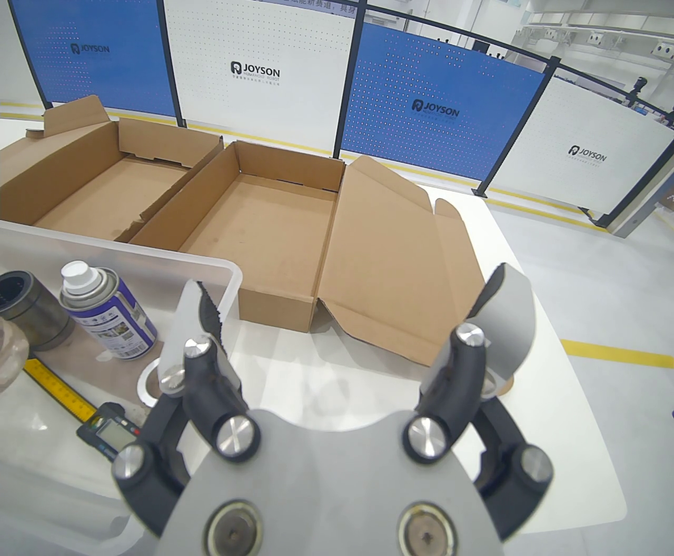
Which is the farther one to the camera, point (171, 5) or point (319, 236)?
point (171, 5)

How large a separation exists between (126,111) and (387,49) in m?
2.435

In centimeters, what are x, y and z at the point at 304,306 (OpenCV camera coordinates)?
(-3.3, 3.9, 26.0)

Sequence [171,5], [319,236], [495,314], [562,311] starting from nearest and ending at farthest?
[495,314] < [319,236] < [562,311] < [171,5]

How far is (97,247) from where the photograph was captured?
0.217m

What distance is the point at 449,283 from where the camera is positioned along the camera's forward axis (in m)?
0.382

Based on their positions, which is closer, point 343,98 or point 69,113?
point 69,113

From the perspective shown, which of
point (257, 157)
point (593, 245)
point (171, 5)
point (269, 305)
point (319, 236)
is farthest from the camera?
point (593, 245)

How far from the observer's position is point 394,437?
5.7 centimetres

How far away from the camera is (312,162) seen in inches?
18.47

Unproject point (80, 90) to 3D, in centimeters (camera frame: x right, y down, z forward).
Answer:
(-243.1, -168.5, 212.6)

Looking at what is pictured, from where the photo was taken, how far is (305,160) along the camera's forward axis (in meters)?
0.470

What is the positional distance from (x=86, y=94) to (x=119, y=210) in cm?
312.2

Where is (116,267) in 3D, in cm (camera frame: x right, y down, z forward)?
(-21.3, -0.1, 23.4)

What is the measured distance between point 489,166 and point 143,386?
2.778 meters

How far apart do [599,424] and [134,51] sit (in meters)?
3.863

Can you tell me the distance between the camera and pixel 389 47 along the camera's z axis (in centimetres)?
176.5

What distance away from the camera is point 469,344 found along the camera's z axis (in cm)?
7.7

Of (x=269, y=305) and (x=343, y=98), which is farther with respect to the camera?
(x=343, y=98)

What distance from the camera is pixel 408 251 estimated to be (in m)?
0.381

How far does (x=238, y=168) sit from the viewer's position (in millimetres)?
493

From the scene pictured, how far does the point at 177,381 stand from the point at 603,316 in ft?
7.305

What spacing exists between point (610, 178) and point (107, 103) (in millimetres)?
4757
